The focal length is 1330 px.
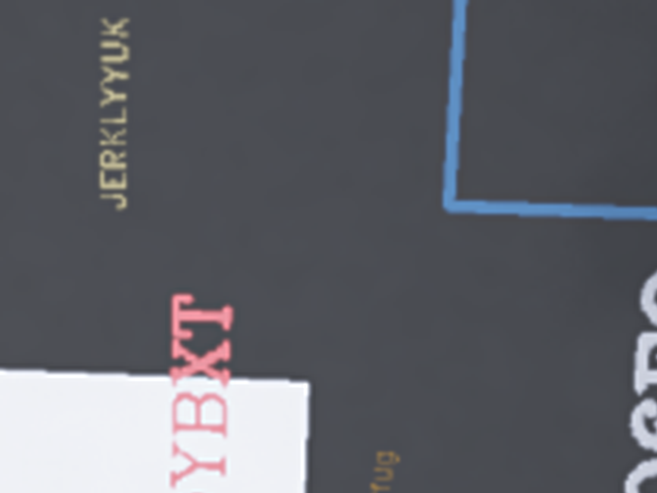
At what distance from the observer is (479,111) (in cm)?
18.2

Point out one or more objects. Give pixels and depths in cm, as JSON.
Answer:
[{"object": "book", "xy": [243, 312], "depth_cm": 18.5}]

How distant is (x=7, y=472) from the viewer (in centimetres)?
18.7

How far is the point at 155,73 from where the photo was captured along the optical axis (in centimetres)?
18.1

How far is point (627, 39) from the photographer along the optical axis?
18.1cm

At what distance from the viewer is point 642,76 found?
0.595 ft

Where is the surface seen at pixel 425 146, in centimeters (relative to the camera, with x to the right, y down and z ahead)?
(1.3, -1.3, 18.2)

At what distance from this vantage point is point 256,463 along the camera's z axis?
0.613 feet

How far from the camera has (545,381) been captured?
186 mm

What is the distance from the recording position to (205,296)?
18.4 cm
